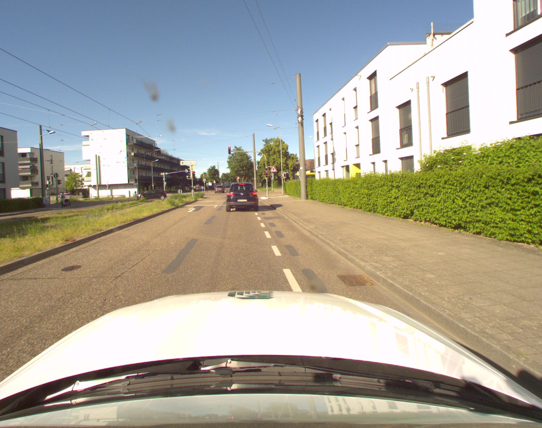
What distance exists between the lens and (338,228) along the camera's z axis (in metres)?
8.60

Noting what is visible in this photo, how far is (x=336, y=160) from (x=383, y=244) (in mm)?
20310

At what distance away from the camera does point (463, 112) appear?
11.7 meters

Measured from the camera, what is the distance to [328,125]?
88.9 ft

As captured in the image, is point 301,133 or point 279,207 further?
point 301,133

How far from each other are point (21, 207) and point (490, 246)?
35.5 m

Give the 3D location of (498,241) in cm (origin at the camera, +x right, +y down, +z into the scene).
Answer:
(457, 51, 618)

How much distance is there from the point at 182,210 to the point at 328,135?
55.5 feet

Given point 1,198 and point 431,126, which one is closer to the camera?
point 431,126

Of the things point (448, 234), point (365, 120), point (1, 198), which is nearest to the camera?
point (448, 234)

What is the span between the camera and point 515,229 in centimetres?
601

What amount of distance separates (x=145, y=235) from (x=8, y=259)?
3.37 m

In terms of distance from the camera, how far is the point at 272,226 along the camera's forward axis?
9995 mm

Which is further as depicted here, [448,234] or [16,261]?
[448,234]

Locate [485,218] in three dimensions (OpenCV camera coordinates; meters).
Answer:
(4.61, 0.05, 6.55)

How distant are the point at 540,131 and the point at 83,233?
13.9 meters

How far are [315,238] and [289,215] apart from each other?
4.47m

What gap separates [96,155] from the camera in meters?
62.6

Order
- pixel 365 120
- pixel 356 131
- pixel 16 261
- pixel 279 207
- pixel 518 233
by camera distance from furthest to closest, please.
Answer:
pixel 356 131, pixel 365 120, pixel 279 207, pixel 518 233, pixel 16 261

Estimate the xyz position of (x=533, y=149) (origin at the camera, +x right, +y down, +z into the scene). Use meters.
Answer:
(6.02, -1.50, 6.89)

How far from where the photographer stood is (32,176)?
2536 inches

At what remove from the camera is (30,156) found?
6279 centimetres

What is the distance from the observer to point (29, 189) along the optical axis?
63.7 metres
